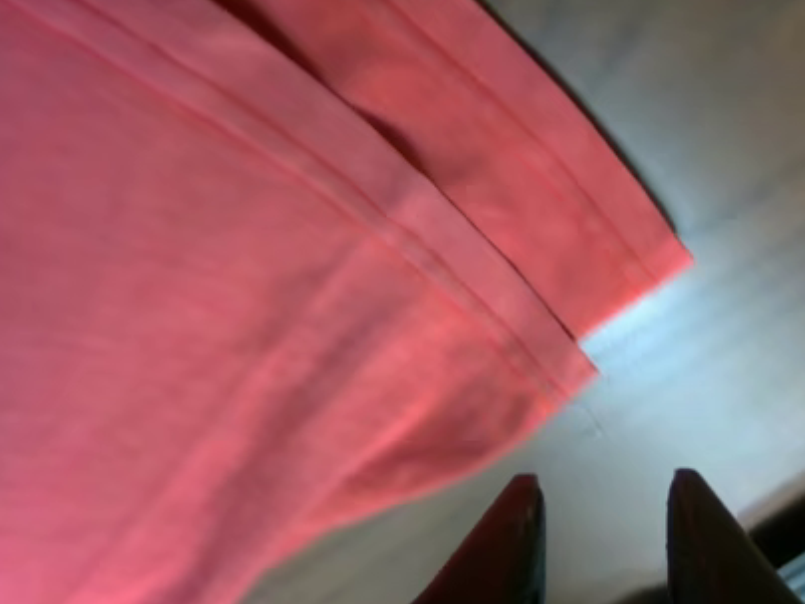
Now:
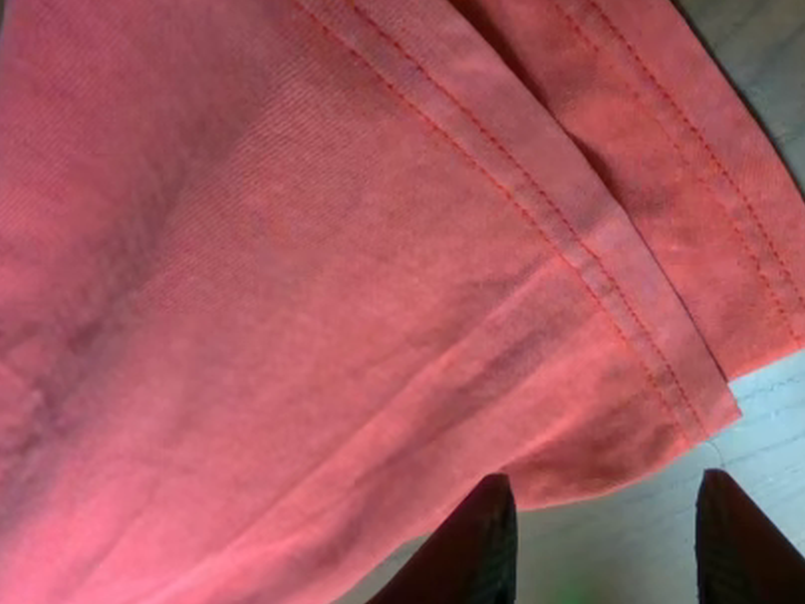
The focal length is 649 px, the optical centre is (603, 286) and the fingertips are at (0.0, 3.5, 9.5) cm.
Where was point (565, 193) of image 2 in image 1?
[362, 171]
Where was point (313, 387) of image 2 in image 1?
[126, 415]
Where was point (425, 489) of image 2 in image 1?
[278, 501]
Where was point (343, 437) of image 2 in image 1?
[175, 463]
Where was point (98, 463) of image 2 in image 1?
out of view
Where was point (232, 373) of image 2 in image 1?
[19, 415]
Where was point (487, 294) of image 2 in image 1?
[301, 287]
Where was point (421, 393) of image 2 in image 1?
[252, 402]
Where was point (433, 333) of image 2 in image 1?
[252, 337]
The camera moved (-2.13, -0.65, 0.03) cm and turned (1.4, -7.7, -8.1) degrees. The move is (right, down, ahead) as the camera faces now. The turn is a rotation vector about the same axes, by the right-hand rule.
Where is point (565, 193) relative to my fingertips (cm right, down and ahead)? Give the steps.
Same point in image 1: (362, 171)
Lens distortion: small
With the camera's turn undone = (362, 171) rotated by (-1.4, 7.7, 8.1) degrees = (474, 166)
Parallax in x = 474 - 565 = -91 px
Pixels from centre = 474 - 603 = -129 px
Depth = (focal length × move right - pixels from centre × move ahead) / parallax = (649 × (-2.13) - (-129) × 0.03) / (-91) = (-1382.37 - (-3.87)) / (-91) = -1378.5 / (-91) = 15.1 cm
Right of the camera = (x - centre x) × depth / focal length = (565 - 603) × 15.1 / 649 = -0.9 cm
Down from the camera = (y - centre y) × depth / focal length = (193 - 286) × 15.1 / 649 = -2.2 cm
Offset = (right, down, depth) - fingertips = (-0.9, -2.2, 15.1) - (0.0, 3.5, 9.5) = (-0.9, -5.7, 5.6) cm
Is that point where the fingertips would close? no
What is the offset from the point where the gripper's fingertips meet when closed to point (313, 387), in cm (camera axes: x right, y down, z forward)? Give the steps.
Same point in image 1: (126, 415)
Lens distortion: small
With the camera's turn undone = (126, 415) rotated by (-1.4, 7.7, 8.1) degrees = (234, 363)
Parallax in x = 234 - 313 = -79 px
Pixels from centre = 234 - 603 = -369 px
Depth = (focal length × move right - pixels from centre × move ahead) / parallax = (649 × (-2.13) - (-369) × 0.03) / (-79) = (-1382.37 - (-11.07)) / (-79) = -1371.3 / (-79) = 17.4 cm
Right of the camera = (x - centre x) × depth / focal length = (313 - 603) × 17.4 / 649 = -7.8 cm
Down from the camera = (y - centre y) × depth / focal length = (387 - 286) × 17.4 / 649 = 2.7 cm
Offset = (right, down, depth) - fingertips = (-7.8, 2.7, 17.4) - (0.0, 3.5, 9.5) = (-7.8, -0.8, 7.9) cm
Is that point where the fingertips would close? no
